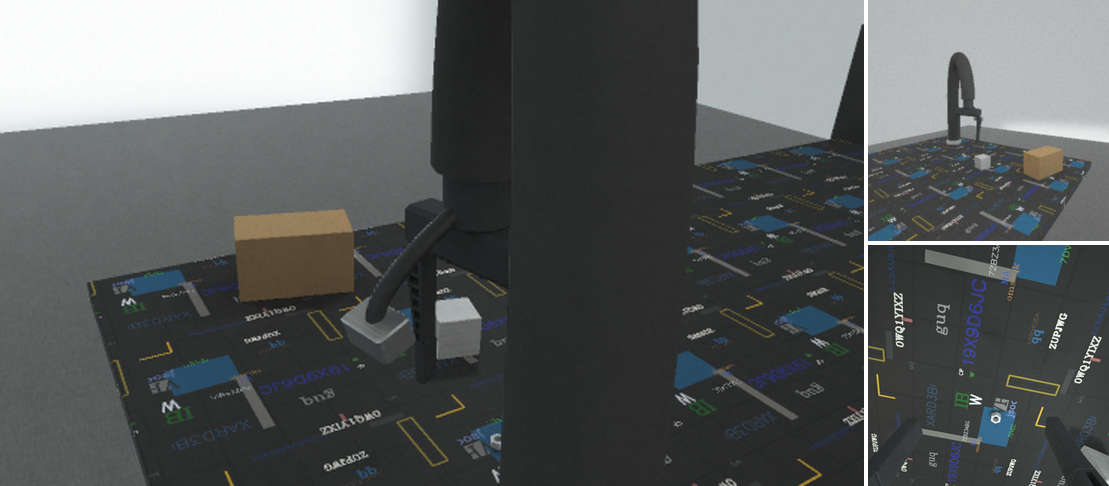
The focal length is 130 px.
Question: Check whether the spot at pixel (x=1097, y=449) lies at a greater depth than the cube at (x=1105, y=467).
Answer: Yes.

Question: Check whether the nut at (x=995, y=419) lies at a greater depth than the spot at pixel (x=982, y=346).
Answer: Yes.

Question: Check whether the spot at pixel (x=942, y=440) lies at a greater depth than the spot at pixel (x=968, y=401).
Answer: Yes.

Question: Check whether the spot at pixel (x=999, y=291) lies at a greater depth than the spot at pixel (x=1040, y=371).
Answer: No.

